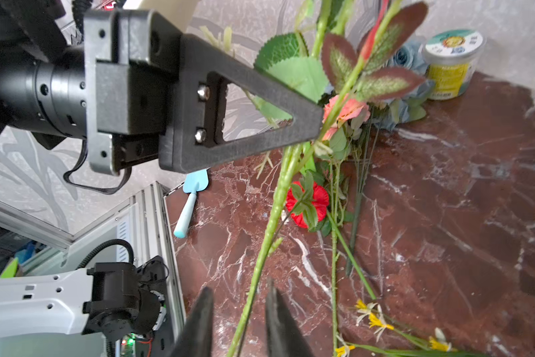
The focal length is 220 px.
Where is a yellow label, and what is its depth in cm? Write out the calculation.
Pixel: (448, 75)
Edges: (447, 65), (449, 98)
Size in pixels = sqrt((449 - 447)^2 + (98 - 65)^2) = 33 px
Physical size: about 6.2 cm
Distance = focal length * physical size / size in pixels = 220 * 6.2 / 33 = 41.3 cm
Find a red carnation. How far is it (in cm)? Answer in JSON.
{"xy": [319, 197], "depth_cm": 38.9}
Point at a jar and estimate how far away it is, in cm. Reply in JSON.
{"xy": [452, 50], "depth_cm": 38.7}
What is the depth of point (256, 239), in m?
0.43
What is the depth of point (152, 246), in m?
0.51
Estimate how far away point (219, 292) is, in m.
0.40
